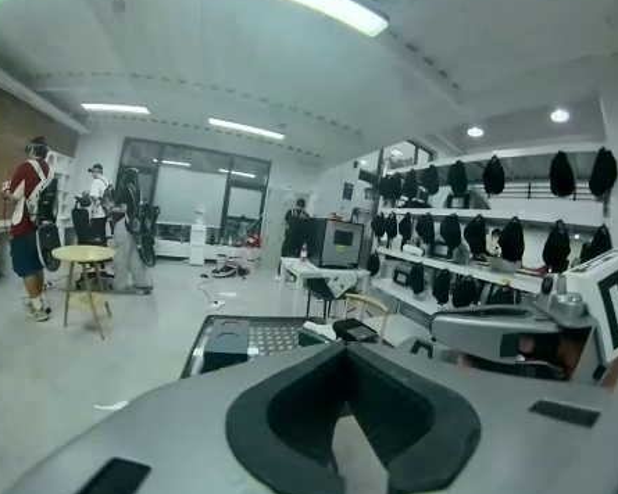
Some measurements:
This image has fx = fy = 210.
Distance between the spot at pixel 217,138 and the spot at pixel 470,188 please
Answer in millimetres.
4836mm
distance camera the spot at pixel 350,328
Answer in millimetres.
1398mm
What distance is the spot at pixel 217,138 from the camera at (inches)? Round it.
167in
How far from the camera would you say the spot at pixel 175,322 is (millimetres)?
1989mm
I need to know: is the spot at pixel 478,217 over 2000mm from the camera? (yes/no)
no
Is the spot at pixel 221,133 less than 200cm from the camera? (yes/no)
no
